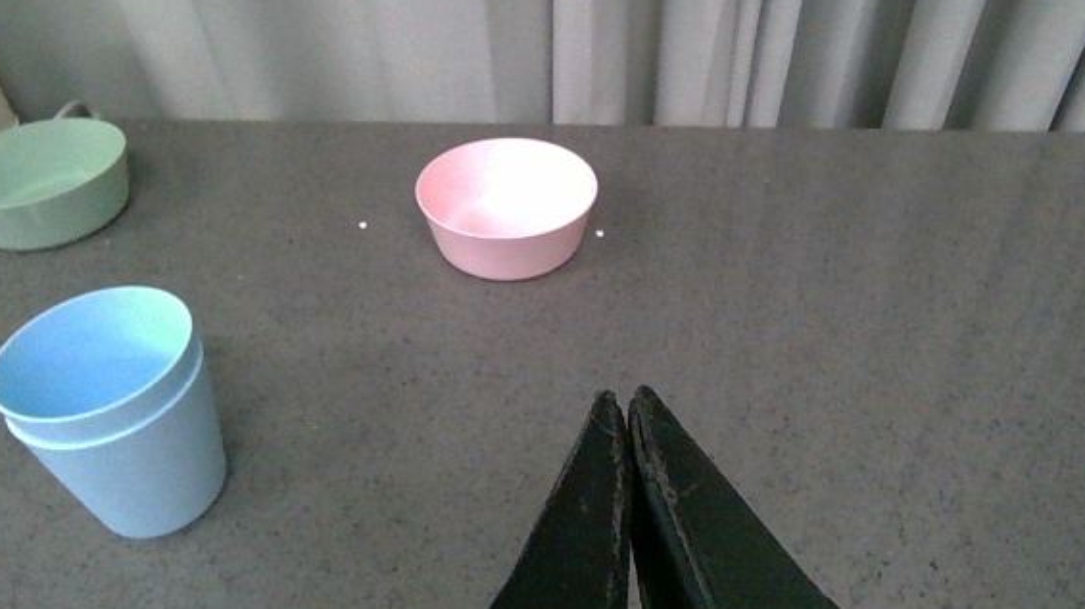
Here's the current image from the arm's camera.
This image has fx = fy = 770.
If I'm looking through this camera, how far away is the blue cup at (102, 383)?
The camera is separated from the blue cup at (102, 383) by 34.3 cm.
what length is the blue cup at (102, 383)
Lengthwise, the blue cup at (102, 383) comes in at around 10.9 cm.
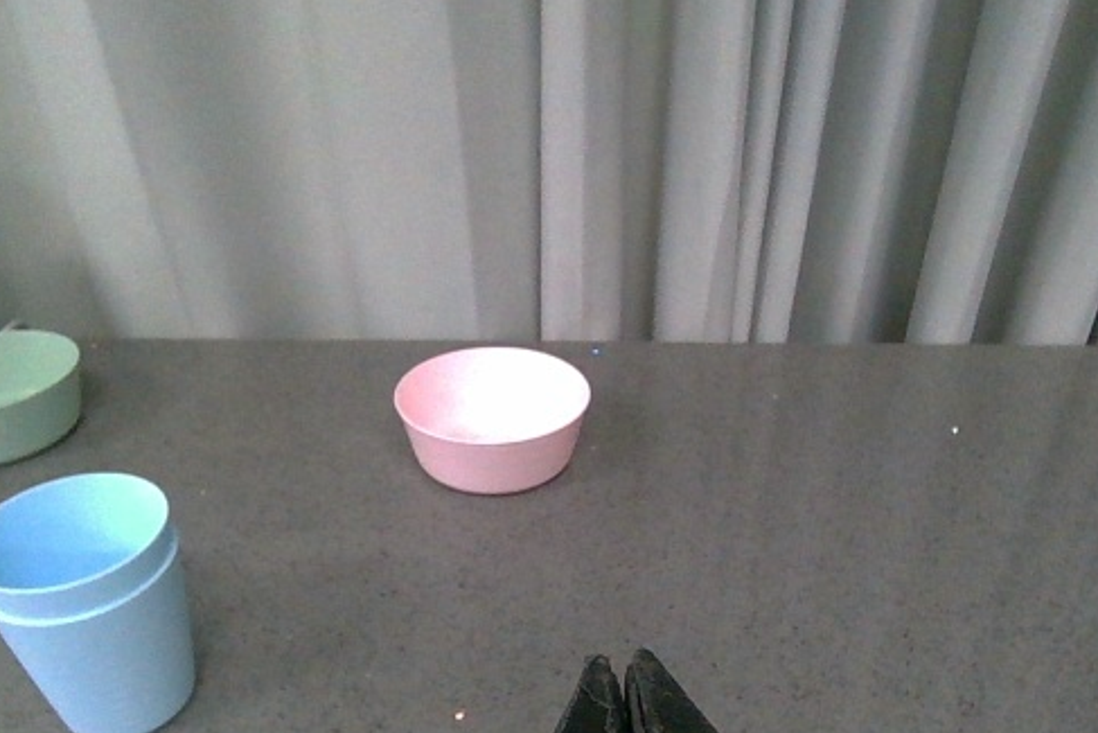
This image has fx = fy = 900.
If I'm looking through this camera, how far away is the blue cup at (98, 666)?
The camera is separated from the blue cup at (98, 666) by 35.0 cm.
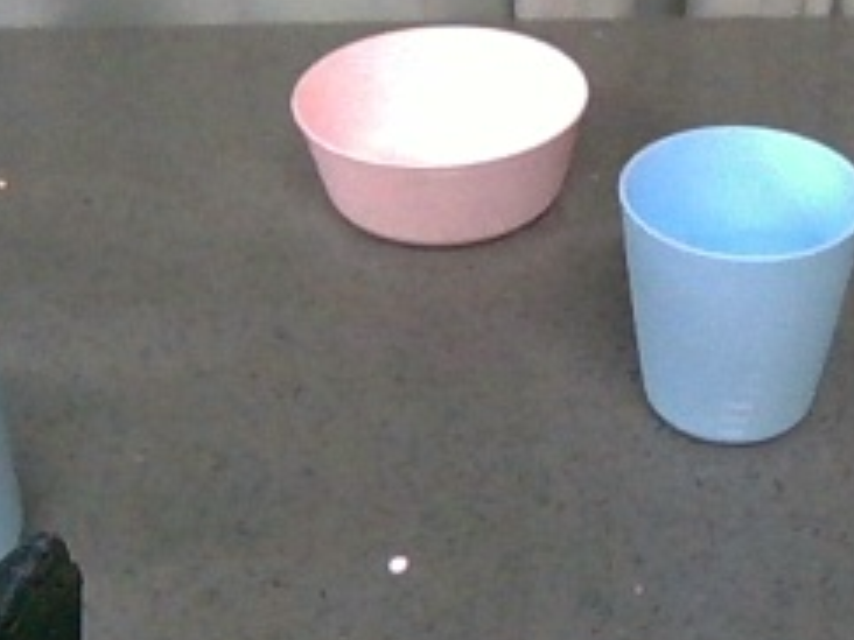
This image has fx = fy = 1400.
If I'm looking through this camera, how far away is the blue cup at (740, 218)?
The camera is separated from the blue cup at (740, 218) by 47.3 cm.
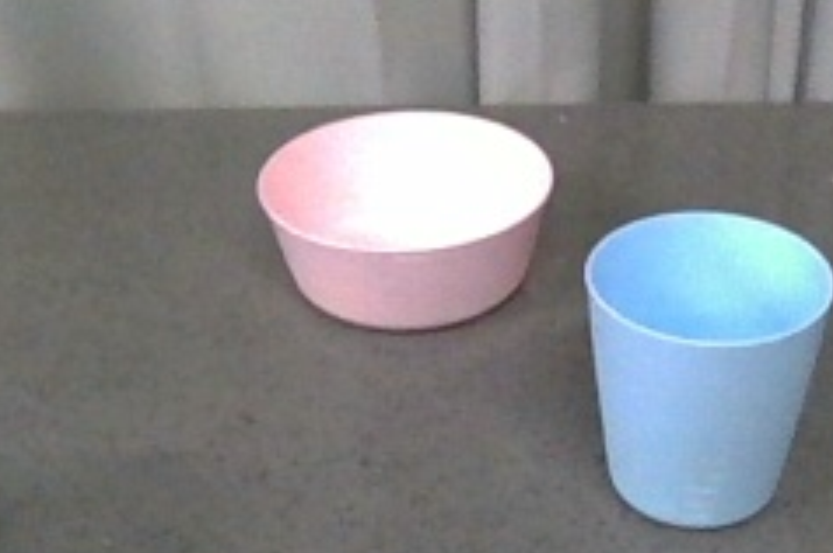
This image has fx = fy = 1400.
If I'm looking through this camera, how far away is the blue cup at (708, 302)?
The camera is separated from the blue cup at (708, 302) by 47.3 cm.
